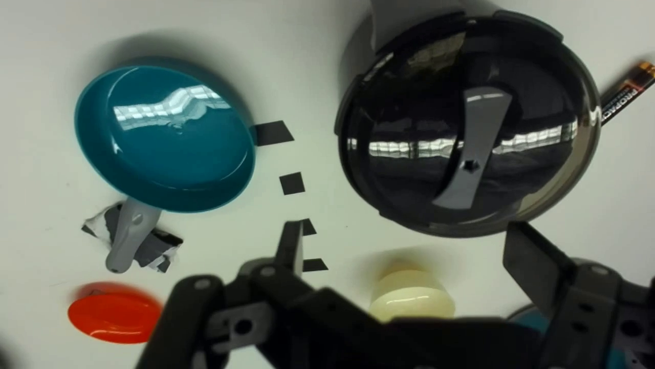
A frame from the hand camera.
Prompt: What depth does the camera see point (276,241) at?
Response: I'd estimate 34.3 cm.

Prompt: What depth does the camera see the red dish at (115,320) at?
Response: I'd estimate 40.7 cm.

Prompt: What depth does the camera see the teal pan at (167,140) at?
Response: I'd estimate 26.9 cm.

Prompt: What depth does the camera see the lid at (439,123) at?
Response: I'd estimate 16.3 cm.

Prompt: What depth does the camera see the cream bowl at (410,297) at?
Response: I'd estimate 34.9 cm.

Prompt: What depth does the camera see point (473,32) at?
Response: I'd estimate 14.5 cm.

